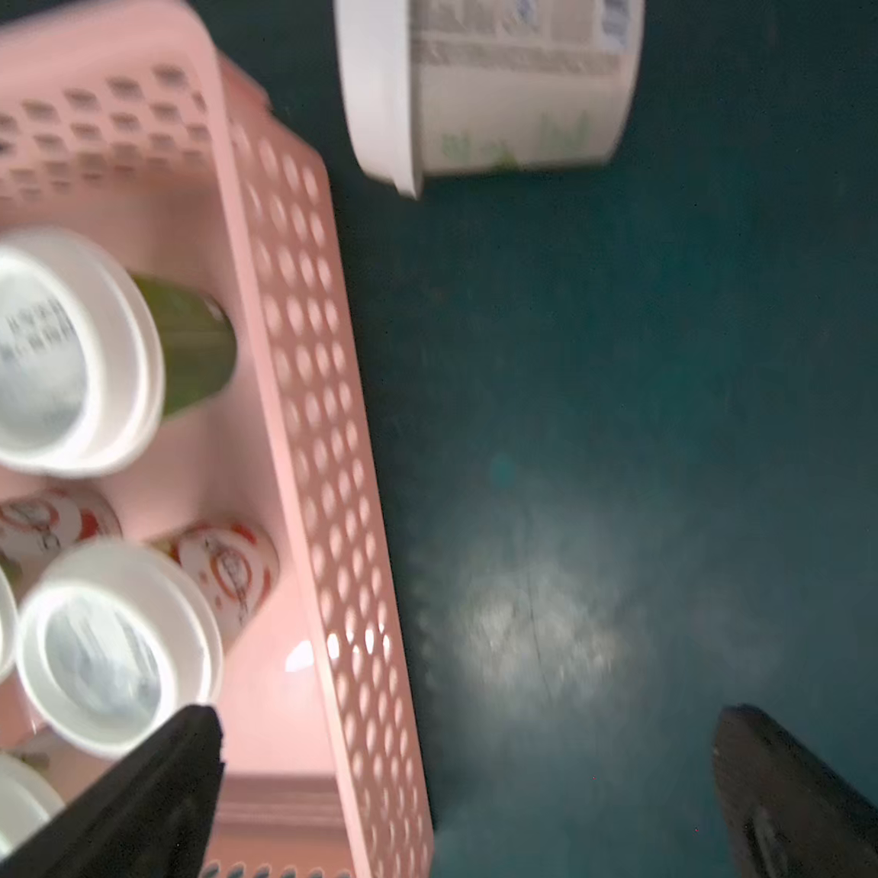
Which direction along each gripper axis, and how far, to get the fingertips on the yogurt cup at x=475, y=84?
Go 3 millimetres to the right, 109 millimetres up and 112 millimetres forward.
